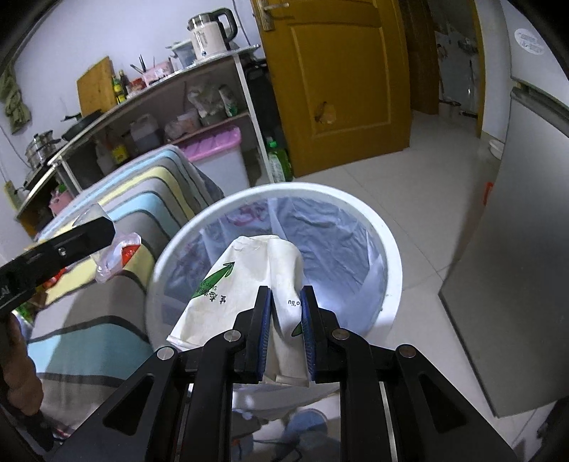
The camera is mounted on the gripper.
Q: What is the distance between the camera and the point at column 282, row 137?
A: 104.3 centimeters
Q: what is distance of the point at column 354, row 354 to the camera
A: 6.6 centimeters
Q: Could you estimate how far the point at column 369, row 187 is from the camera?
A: 99.5 centimeters
